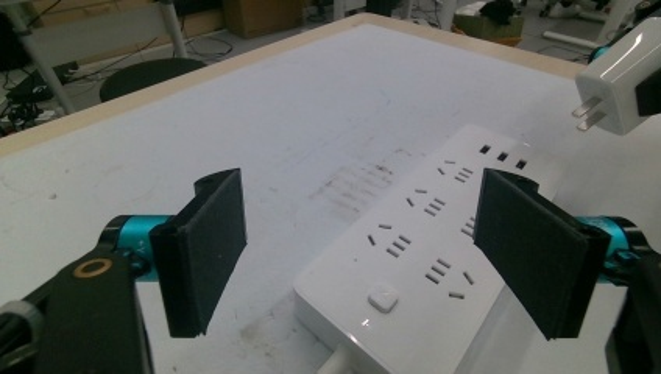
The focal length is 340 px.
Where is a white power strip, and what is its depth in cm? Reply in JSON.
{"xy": [398, 290], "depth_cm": 17.4}
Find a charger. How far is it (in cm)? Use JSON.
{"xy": [618, 81], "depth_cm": 18.9}
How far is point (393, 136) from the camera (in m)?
0.330
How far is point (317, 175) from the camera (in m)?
0.287
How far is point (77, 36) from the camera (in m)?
1.345
